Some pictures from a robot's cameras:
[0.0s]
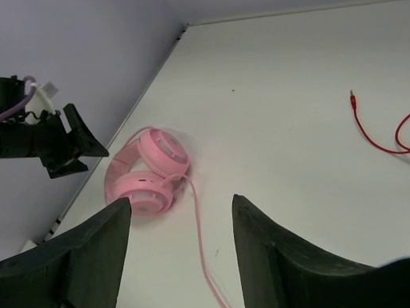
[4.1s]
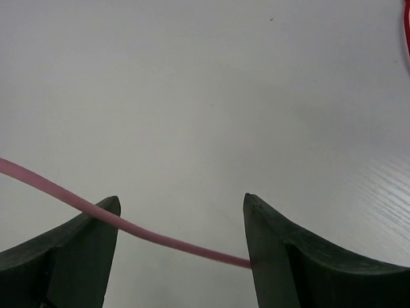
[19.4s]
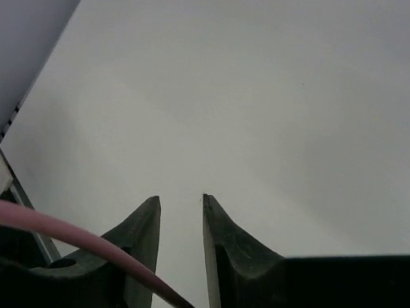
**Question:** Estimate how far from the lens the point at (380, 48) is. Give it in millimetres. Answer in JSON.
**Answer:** {"answer_mm": 266}

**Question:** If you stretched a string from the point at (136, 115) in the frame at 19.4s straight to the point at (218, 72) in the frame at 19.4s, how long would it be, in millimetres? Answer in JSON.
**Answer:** {"answer_mm": 119}

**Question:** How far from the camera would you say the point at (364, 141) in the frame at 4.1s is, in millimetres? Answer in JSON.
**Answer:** {"answer_mm": 217}

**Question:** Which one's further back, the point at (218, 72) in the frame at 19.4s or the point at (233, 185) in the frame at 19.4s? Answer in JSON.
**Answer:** {"answer": "point at (218, 72) in the frame at 19.4s"}

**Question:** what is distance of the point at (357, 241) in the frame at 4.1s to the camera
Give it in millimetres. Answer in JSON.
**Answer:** {"answer_mm": 201}

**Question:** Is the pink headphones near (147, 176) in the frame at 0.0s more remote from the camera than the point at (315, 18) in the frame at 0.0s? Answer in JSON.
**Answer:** {"answer": false}

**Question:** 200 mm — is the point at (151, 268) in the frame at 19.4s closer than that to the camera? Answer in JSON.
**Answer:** {"answer": true}

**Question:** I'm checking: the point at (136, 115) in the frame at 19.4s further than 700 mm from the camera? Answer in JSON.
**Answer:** {"answer": false}

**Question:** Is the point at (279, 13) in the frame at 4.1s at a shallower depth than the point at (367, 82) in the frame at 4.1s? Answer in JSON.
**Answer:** {"answer": false}

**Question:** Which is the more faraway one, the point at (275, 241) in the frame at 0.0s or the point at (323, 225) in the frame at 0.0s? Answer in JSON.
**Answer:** {"answer": "point at (323, 225) in the frame at 0.0s"}

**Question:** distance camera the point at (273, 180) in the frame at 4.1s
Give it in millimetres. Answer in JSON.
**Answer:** {"answer_mm": 232}

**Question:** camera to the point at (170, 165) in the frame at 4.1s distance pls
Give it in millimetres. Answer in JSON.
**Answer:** {"answer_mm": 268}

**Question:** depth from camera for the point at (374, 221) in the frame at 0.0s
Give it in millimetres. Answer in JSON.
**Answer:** {"answer_mm": 384}

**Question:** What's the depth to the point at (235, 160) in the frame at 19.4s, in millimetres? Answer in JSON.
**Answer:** {"answer_mm": 308}

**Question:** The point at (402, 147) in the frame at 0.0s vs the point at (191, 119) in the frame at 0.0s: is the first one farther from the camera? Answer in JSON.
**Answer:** {"answer": false}

